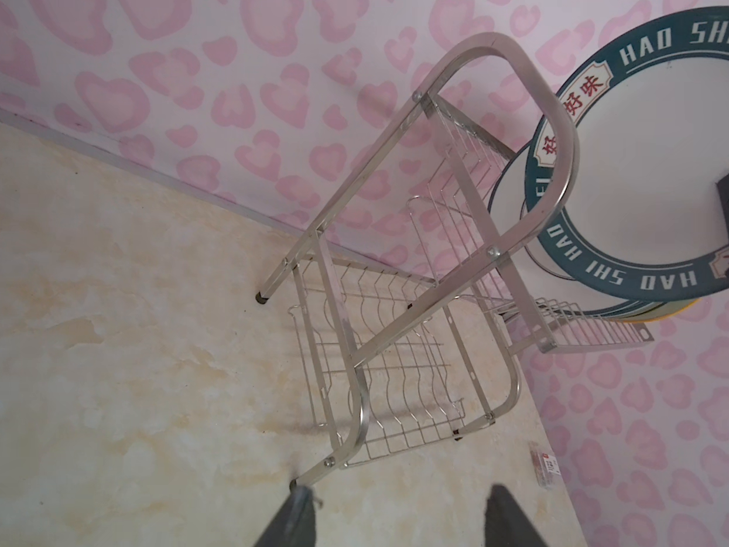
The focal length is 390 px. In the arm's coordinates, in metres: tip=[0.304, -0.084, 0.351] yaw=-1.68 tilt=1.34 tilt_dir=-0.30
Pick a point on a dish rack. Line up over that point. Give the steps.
Dish rack: pixel (383, 335)
Spot straight below the gripper: below the picture
Gap right in the picture ≈ 0.105 m
Gap up in the picture ≈ 0.192 m
Picture right, in the arm's axes = (cos(yaw), sin(yaw)) = (cos(-1.68), sin(-1.68)) = (-0.109, -0.994)
Picture up, in the arm's axes = (-sin(yaw), cos(yaw)) = (0.994, -0.109)
Move = gap right * picture right + gap up * picture up = 0.105 * (-0.109, -0.994) + 0.192 * (0.994, -0.109) = (0.179, -0.125) m
Goal = tip + move = (0.304, -0.084) + (0.179, -0.125) = (0.483, -0.209) m
Length of the move = sqrt(0.179^2 + (-0.125)^2) = 0.218 m
Lined up before moving (within 0.02 m)? 0.218 >= 0.02, so no
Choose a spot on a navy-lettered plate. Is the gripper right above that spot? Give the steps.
Navy-lettered plate: pixel (718, 89)
Spot straight below the gripper: below the picture
Gap right in the picture ≈ 0.164 m
Gap up in the picture ≈ 0.243 m
Picture right, in the arm's axes = (cos(yaw), sin(yaw)) = (cos(-1.68), sin(-1.68)) = (-0.109, -0.994)
Picture up, in the arm's axes = (-sin(yaw), cos(yaw)) = (0.994, -0.109)
Move = gap right * picture right + gap up * picture up = 0.164 * (-0.109, -0.994) + 0.243 * (0.994, -0.109) = (0.224, -0.190) m
Goal = tip + move = (0.304, -0.084) + (0.224, -0.190) = (0.528, -0.274) m
Length of the move = sqrt(0.224^2 + (-0.190)^2) = 0.294 m
Lined up (within 0.02 m)? 0.294 >= 0.02, so no
